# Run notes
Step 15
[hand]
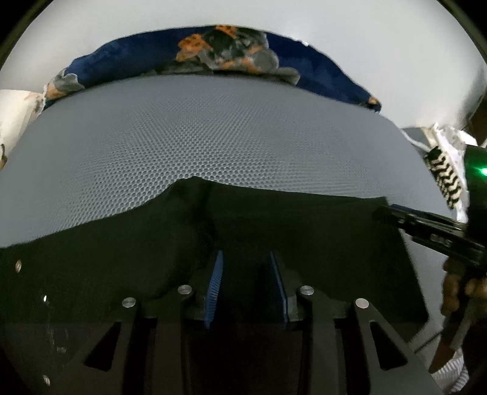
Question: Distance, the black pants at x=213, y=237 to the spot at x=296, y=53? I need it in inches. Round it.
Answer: 18

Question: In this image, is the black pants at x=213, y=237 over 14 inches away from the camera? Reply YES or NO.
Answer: NO

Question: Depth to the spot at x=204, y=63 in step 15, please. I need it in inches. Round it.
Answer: 12

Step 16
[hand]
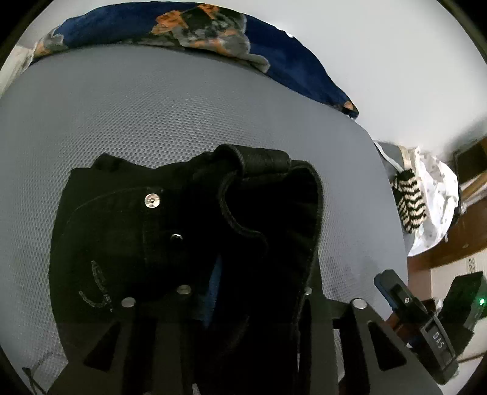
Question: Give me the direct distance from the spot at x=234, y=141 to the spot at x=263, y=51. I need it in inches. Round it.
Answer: 10

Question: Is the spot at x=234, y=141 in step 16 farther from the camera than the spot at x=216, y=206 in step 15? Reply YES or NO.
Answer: YES

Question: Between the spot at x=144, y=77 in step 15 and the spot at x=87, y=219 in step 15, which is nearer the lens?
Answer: spot at x=87, y=219 in step 15

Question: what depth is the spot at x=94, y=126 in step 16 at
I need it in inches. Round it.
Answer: 7

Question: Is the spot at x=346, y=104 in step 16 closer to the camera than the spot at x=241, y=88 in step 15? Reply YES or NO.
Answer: NO

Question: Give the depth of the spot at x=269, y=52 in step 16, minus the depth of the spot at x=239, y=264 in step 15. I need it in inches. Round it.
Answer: 7

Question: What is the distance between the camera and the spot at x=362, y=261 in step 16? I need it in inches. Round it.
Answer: 12

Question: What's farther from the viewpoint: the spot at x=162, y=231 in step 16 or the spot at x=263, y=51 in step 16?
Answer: spot at x=263, y=51 in step 16

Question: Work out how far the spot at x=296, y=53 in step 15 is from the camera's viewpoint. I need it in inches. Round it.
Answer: 13

